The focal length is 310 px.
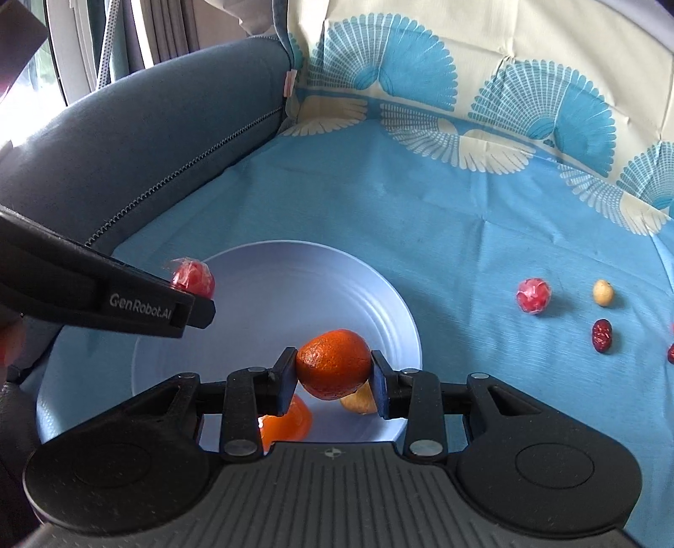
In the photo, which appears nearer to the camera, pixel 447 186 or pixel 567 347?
pixel 567 347

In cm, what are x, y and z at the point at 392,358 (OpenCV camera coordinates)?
(3.9, 5.1, 20.4)

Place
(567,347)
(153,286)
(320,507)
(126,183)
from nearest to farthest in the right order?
(320,507) → (153,286) → (567,347) → (126,183)

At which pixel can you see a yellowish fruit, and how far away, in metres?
[360, 401], 0.179 metres

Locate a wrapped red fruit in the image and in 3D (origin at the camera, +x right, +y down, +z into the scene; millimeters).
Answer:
(533, 296), at (169, 12, 230)

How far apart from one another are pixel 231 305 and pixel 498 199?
1.089 feet

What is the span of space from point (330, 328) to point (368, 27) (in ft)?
1.614

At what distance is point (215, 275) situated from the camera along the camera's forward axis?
245mm

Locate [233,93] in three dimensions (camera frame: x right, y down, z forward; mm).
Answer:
(-148, -276, 385)

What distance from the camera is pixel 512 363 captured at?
0.211m

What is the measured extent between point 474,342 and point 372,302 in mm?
88

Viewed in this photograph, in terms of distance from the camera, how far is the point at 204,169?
1.243ft

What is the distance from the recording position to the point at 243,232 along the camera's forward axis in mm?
310

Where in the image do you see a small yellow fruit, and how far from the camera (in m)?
(603, 292), 0.231 m

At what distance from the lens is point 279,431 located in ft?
0.517

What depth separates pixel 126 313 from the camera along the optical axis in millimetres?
81

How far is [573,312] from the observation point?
0.777 ft

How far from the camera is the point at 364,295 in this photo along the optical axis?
9.31 inches

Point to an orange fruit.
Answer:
(291, 422)

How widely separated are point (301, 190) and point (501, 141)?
339 mm

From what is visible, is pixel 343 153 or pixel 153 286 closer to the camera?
pixel 153 286
